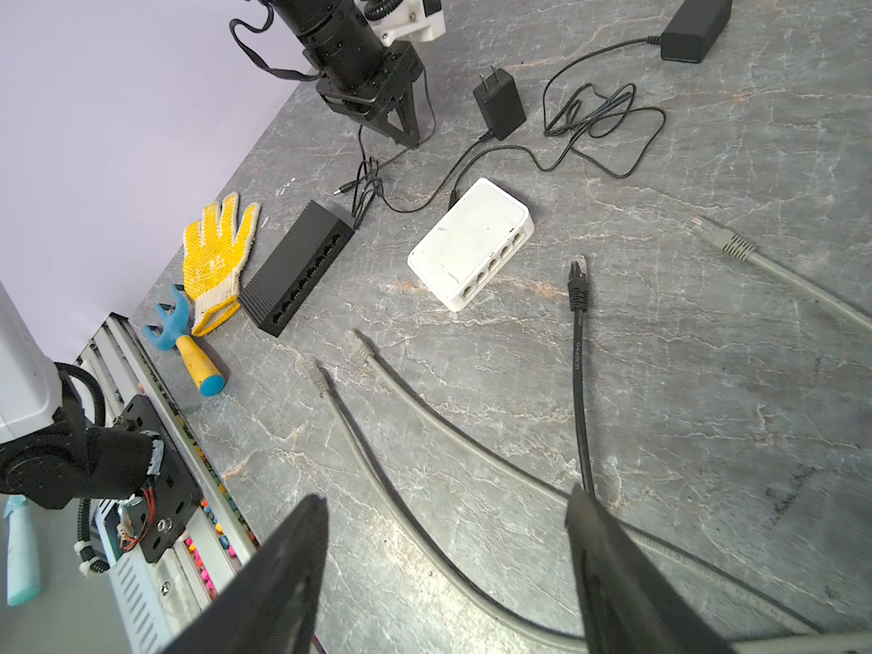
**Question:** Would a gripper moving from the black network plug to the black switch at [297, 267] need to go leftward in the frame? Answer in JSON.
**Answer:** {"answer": "yes"}

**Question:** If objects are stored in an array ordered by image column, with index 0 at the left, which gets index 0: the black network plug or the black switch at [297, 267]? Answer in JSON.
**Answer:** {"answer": "the black switch"}

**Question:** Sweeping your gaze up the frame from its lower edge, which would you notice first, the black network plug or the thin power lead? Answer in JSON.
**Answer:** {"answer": "the black network plug"}

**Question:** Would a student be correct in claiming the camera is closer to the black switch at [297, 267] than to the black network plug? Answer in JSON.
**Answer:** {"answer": "no"}

